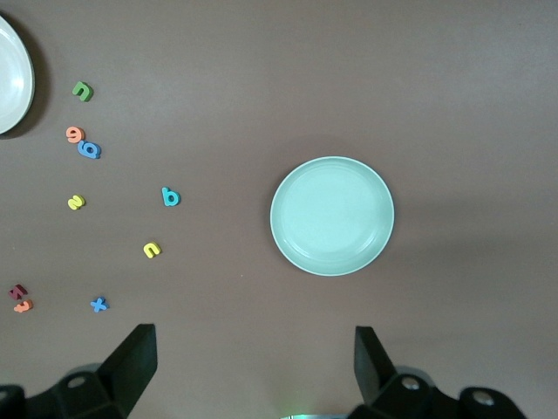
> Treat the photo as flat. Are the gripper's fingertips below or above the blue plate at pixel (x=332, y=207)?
below
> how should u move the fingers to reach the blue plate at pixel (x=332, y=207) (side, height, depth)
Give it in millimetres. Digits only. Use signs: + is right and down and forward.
+100, -20, +399
